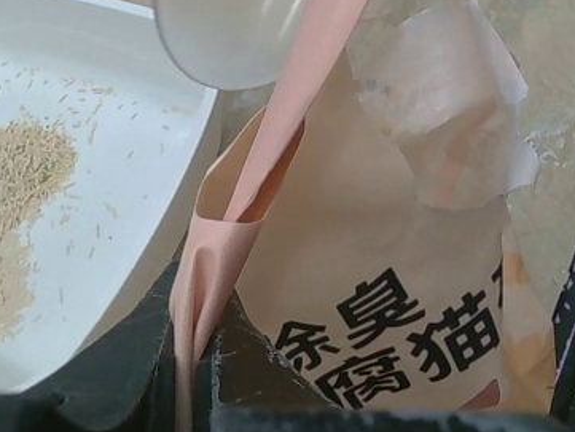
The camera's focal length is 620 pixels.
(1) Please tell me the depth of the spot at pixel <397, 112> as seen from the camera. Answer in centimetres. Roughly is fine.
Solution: 17 centimetres
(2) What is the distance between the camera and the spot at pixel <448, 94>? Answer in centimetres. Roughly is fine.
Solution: 17 centimetres
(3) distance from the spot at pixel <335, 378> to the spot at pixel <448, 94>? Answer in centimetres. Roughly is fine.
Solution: 8 centimetres
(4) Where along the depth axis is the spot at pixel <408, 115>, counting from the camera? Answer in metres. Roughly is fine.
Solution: 0.17 metres
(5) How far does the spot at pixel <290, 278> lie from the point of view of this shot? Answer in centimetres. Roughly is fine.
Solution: 15 centimetres
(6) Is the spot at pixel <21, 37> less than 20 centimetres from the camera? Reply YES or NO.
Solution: NO
